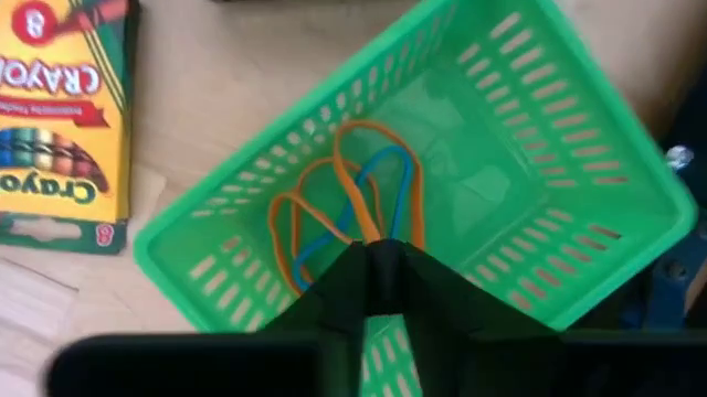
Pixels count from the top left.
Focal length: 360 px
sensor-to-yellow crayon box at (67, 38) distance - 14.6cm
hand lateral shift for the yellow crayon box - left by 12.7cm
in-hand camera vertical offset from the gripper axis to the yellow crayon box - up by 6.5cm
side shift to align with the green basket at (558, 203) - right by 8.6cm
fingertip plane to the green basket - 6.0cm
